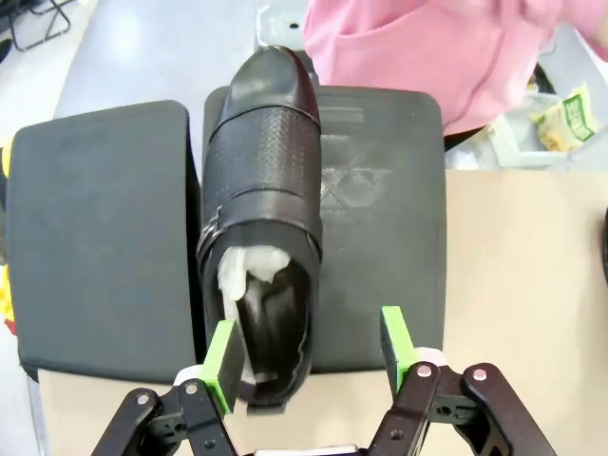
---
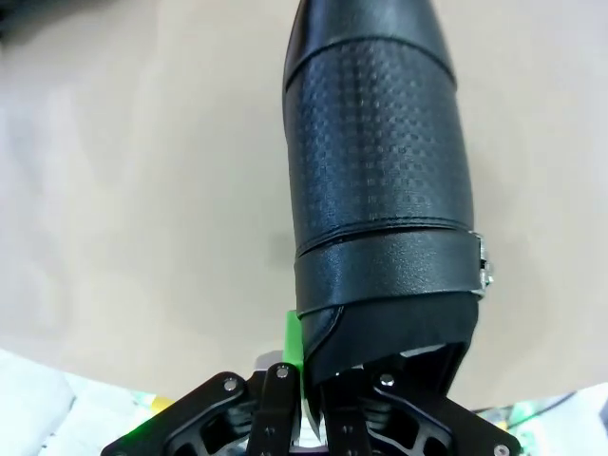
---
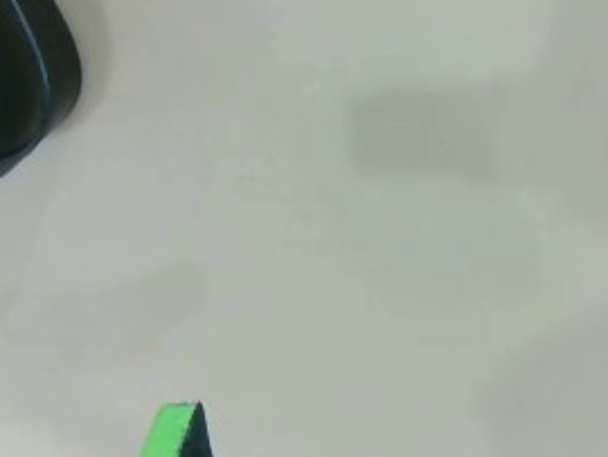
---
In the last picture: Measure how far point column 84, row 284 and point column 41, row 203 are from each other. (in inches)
1.5
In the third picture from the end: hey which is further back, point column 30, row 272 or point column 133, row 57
point column 133, row 57
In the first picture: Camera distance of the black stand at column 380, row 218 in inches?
11.5
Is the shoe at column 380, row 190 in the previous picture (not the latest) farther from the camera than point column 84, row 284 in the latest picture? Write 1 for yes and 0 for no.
0
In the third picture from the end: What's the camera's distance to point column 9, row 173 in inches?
10.3
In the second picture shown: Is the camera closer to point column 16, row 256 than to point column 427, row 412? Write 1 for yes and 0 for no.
0
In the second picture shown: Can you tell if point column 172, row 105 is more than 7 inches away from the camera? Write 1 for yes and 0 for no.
1
